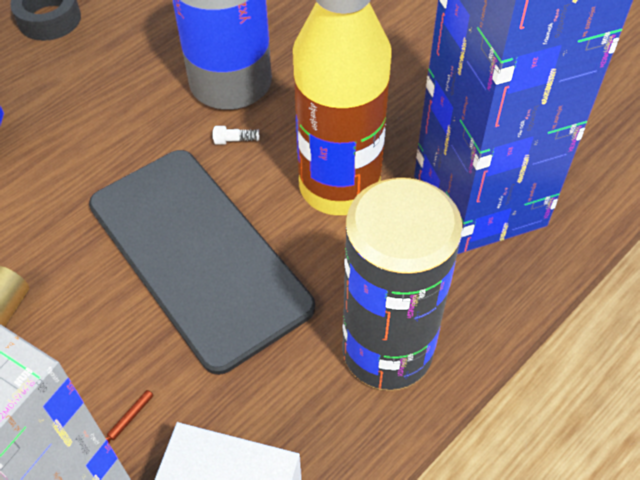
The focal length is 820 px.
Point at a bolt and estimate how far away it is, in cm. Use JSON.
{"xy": [233, 135], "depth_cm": 56.8}
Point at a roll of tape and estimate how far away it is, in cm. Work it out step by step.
Pixel: (48, 21)
Endpoints: (16, 20), (79, 20)
Size in pixels = 79 - 16 = 63 px
Actual size: about 4.7 cm
Depth = focal length * actual size / size in pixels = 820 * 4.7 / 63 = 61.2 cm
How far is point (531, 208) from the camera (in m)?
0.506
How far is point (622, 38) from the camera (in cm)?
63.3
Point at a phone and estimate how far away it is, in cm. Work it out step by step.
Pixel: (202, 261)
Endpoints: (150, 293), (249, 222)
Size in pixels = sqrt((249 - 150)^2 + (293 - 222)^2) = 122 px
Actual size: about 7.8 cm
Depth = focal length * actual size / size in pixels = 820 * 7.8 / 122 = 52.4 cm
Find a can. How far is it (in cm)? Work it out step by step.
Pixel: (397, 279)
Endpoints: (345, 282), (449, 285)
Size in pixels = sqrt((449 - 345)^2 + (285 - 282)^2) = 104 px
Actual size: about 5.0 cm
Depth = focal length * actual size / size in pixels = 820 * 5.0 / 104 = 39.4 cm
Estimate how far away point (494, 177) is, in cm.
46.3
